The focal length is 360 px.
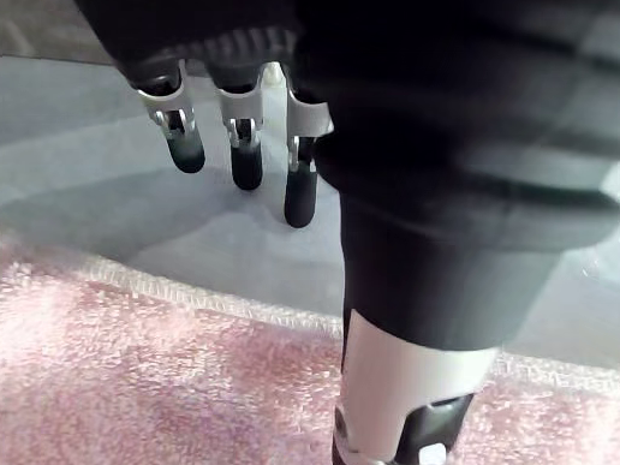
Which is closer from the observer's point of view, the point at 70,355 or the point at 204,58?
the point at 204,58

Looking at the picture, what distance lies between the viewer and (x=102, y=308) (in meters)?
0.159

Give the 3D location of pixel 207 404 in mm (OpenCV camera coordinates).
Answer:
(-41, 69, 146)

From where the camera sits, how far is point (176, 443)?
5.58 inches

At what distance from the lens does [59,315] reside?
158mm

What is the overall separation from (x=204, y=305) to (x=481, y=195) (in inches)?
5.24

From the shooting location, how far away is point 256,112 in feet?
0.471

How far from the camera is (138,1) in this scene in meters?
0.071

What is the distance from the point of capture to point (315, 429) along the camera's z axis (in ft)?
0.466

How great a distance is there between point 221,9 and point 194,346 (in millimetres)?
128

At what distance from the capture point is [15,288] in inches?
6.37

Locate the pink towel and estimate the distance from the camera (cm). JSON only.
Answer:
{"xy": [165, 415], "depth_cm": 14.5}

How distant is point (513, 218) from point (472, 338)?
25mm

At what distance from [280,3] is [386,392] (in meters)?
0.076

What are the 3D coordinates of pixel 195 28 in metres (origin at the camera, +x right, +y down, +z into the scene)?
(-0.022, -0.040, 0.071)

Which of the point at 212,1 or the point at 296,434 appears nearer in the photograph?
the point at 212,1

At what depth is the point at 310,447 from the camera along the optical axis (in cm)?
14.0
